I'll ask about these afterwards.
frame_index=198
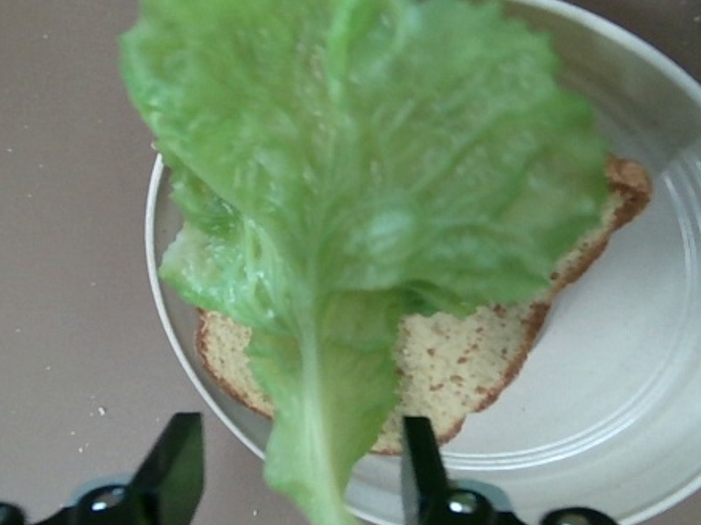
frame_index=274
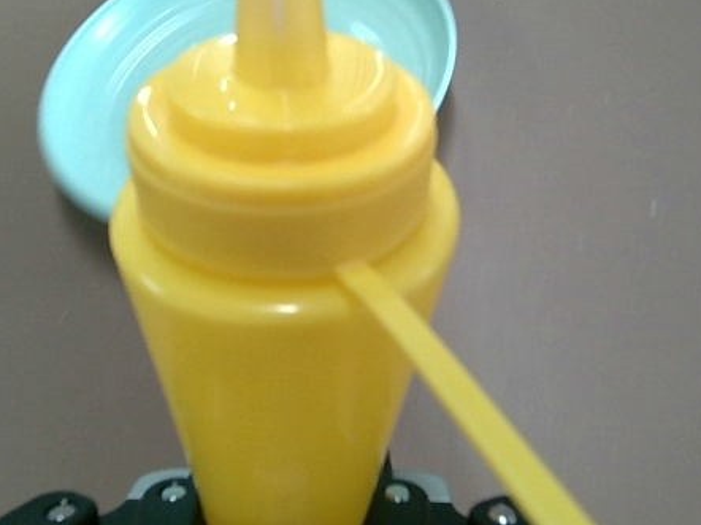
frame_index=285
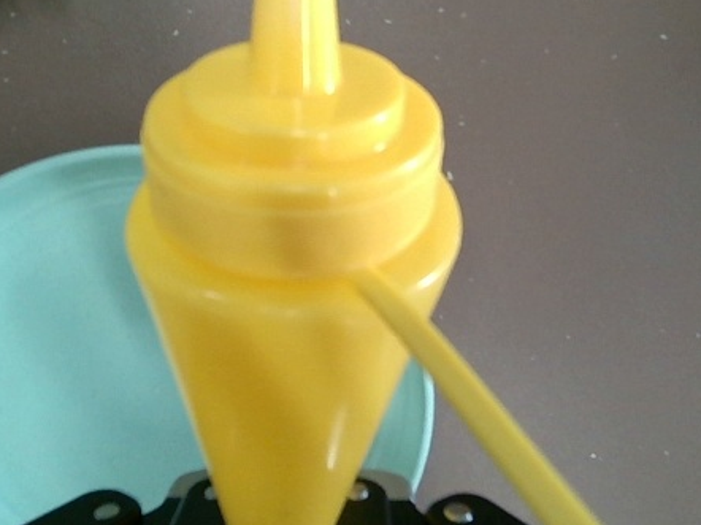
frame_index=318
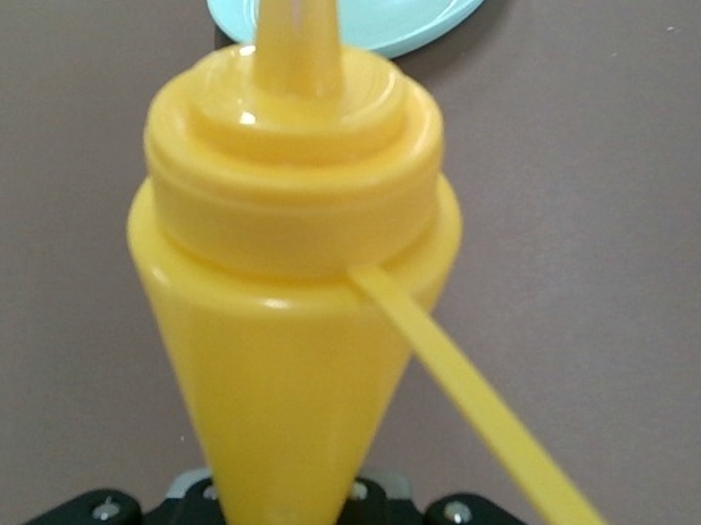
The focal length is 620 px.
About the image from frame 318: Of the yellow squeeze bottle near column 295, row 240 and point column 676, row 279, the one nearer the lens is the yellow squeeze bottle near column 295, row 240.
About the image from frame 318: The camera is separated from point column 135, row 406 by twenty-eight centimetres.
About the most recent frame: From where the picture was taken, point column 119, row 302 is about thirty-one centimetres away.
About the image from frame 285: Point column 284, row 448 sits eleven centimetres from the camera.
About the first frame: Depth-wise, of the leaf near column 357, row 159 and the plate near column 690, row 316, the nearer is the leaf.
